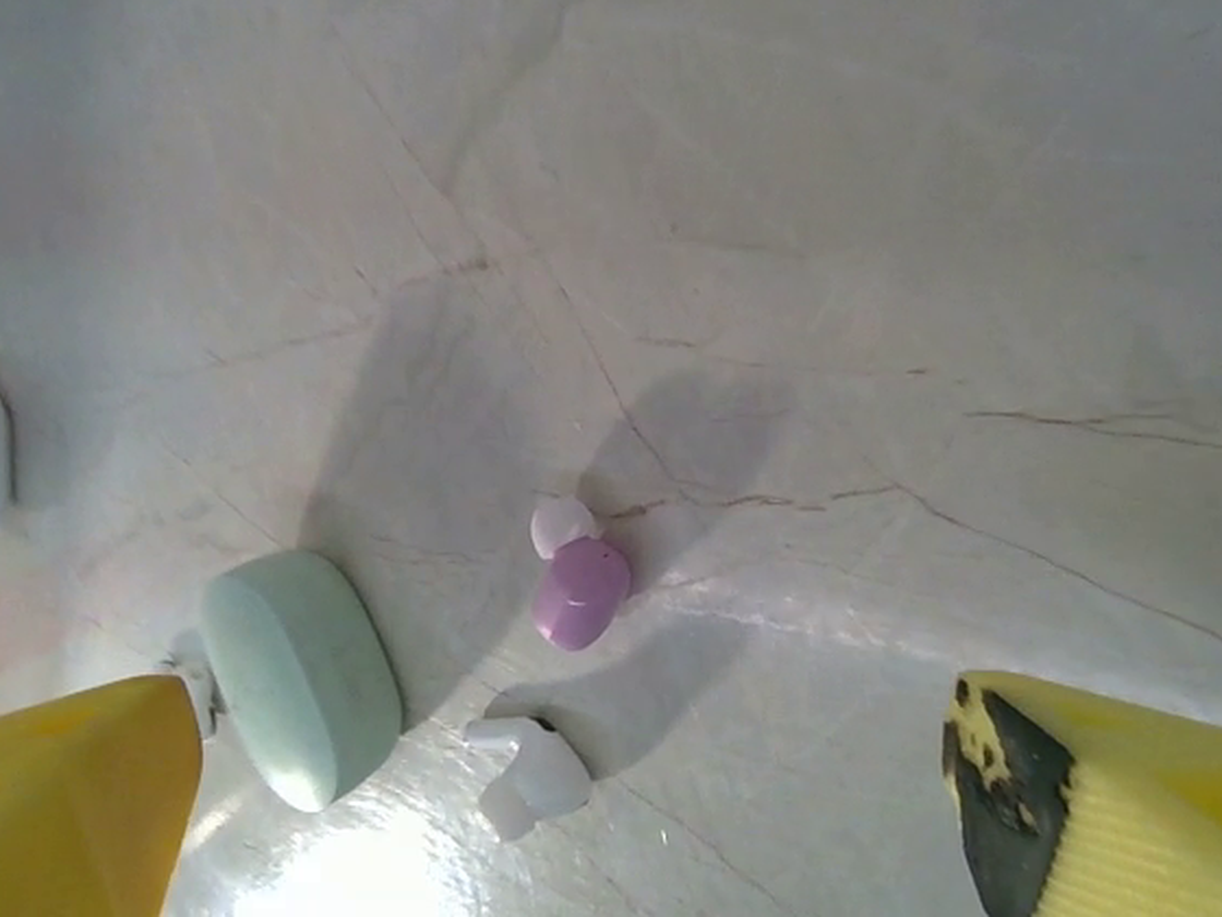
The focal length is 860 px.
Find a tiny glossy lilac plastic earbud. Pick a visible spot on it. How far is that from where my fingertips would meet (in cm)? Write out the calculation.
Where the fingertips would meet: pixel (568, 719), depth ≈ 9.3 cm
Tiny glossy lilac plastic earbud: pixel (588, 584), depth ≈ 14.9 cm
Forward = object depth − fingertip depth = 14.9 − 9.3 = 5.6 cm
Right of the fingertips ≈ 0.4 cm
Down from the fingertips ≈ -0.2 cm
Straight-line distance = √(forward² + right² + down²) = √(5.6² + 0.4² + (-0.2)²) = 5.6 cm
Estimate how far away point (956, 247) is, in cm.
11.2
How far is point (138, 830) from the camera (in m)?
0.08
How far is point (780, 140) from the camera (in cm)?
12.3
